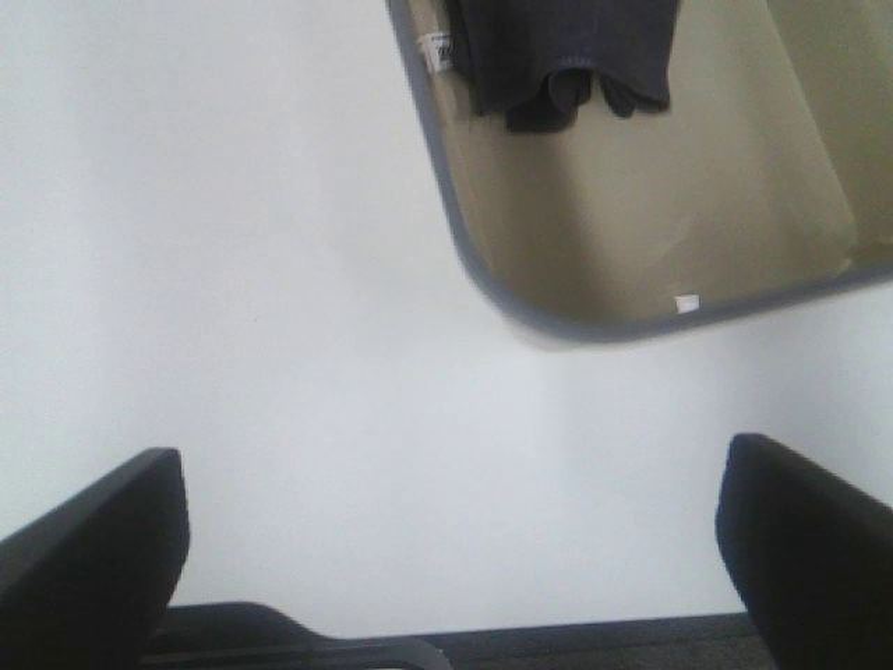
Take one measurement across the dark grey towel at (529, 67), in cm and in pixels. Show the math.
Actual size ~ 13.0 cm
Edge pixels: (452, 67), (667, 67)
Size in pixels = 667 - 452 = 215 px
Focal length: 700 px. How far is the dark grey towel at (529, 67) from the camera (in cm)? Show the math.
Depth = focal length * actual size / size in pixels = 700 * 13.0 / 215 = 42.3 cm
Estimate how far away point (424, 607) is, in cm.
40.3
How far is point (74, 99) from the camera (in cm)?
45.6
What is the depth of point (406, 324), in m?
0.427
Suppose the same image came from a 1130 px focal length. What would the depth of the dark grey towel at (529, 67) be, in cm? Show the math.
Depth = focal length * actual size / size in pixels = 1130 * 13.0 / 215 = 68.3 cm
